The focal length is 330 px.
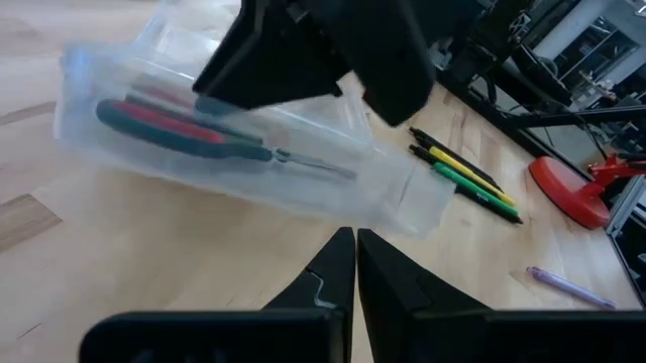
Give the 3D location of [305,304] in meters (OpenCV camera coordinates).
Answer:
(-0.004, 0.022, 0.060)

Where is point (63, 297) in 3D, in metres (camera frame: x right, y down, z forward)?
(-0.100, 0.043, 0.123)

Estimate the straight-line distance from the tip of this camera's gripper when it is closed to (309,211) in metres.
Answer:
0.10

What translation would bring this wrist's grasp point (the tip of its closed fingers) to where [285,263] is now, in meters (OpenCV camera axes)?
(-0.032, 0.023, 0.065)

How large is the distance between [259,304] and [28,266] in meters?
0.09

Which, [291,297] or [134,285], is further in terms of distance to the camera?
[134,285]

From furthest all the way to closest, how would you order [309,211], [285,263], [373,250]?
1. [309,211]
2. [285,263]
3. [373,250]

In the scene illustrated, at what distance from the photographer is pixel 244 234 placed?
17.5cm

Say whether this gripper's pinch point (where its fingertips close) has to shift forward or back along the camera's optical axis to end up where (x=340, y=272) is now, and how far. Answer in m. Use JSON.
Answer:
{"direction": "back", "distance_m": 0.037}

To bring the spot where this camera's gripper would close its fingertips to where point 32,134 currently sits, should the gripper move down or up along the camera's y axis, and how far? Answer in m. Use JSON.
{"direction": "up", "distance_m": 0.043}

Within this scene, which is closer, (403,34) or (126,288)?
(403,34)

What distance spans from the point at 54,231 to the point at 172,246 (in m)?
0.05

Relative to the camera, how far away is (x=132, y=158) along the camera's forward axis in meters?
0.17

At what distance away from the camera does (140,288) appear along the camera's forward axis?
0.447 feet

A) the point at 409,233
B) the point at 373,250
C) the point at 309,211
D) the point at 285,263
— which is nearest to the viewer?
the point at 373,250

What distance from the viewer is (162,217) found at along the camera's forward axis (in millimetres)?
160

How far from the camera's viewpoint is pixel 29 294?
0.12 metres

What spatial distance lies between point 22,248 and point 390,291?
145 millimetres

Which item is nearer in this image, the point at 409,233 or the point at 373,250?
the point at 373,250

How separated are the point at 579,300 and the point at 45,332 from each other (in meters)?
0.37

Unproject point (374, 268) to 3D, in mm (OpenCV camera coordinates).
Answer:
(12, 20, 79)

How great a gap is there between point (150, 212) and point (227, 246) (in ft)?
0.13

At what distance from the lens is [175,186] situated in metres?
0.17

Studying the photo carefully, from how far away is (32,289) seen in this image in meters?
0.12

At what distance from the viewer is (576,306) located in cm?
28.1

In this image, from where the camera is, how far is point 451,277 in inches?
9.12

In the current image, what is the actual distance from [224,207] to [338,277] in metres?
0.12
